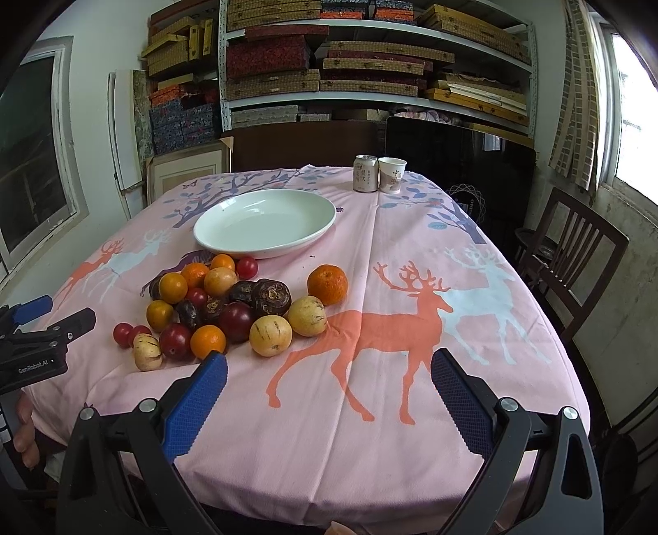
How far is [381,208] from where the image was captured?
524mm

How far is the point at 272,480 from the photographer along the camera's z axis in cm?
13.5

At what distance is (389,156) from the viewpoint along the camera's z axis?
1.190 m

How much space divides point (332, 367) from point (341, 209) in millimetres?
381

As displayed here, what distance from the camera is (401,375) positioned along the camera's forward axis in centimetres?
21.3

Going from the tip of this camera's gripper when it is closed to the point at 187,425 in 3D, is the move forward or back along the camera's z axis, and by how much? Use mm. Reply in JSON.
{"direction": "back", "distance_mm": 62}

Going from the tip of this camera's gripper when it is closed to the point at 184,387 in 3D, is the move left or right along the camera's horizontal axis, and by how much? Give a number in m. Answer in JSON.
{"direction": "left", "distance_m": 0.055}

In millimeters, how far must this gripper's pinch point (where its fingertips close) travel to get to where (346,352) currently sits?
114

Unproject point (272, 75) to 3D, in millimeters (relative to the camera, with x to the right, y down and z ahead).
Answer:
(-318, -1106, 1008)

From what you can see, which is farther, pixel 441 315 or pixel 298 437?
pixel 441 315

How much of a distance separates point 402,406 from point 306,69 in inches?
57.90

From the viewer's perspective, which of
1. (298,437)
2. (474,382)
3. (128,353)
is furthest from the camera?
(128,353)

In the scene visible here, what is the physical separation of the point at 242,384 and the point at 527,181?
5.672 ft

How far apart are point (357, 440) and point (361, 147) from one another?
138.4cm

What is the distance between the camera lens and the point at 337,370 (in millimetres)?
220

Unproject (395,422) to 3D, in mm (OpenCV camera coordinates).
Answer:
(52, 114, 176)

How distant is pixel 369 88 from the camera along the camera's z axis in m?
1.061

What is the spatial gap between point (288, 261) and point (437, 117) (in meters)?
1.395

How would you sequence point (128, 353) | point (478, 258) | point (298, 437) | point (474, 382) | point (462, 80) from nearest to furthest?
point (474, 382) → point (298, 437) → point (128, 353) → point (478, 258) → point (462, 80)

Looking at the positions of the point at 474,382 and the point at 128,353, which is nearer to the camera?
the point at 474,382

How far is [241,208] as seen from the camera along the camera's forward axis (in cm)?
50.0

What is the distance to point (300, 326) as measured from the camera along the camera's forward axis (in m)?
0.245

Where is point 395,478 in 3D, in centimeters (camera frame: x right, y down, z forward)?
(4.6, 14.1, 13.6)

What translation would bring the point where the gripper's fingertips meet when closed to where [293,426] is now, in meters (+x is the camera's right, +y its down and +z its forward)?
(-0.031, 0.078, 0.044)

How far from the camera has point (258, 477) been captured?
5.37 inches

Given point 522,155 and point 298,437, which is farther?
point 522,155

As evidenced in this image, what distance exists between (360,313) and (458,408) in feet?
0.673
